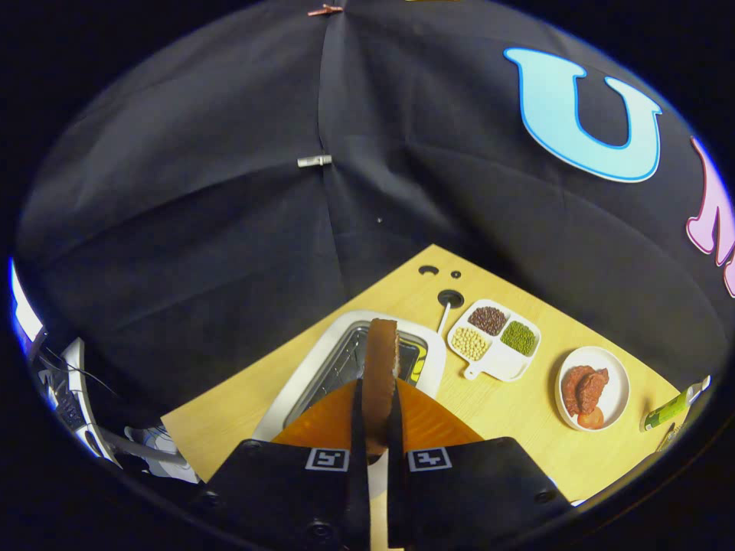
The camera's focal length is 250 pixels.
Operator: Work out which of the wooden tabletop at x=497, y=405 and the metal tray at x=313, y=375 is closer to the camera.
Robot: That would be the metal tray.
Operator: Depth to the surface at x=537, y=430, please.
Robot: 9.7 inches, roughly.
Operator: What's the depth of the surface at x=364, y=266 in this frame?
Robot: About 34.8 inches.
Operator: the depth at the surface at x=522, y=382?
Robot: Somewhere near 12.9 inches.
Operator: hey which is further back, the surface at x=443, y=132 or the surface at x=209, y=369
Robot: My answer is the surface at x=209, y=369.
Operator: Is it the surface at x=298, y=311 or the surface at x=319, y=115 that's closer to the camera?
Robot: That's the surface at x=319, y=115.
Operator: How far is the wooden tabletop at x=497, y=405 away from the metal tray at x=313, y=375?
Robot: It's about 11.6 inches.
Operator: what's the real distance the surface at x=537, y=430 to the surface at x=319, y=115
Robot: Approximately 39.3 inches.
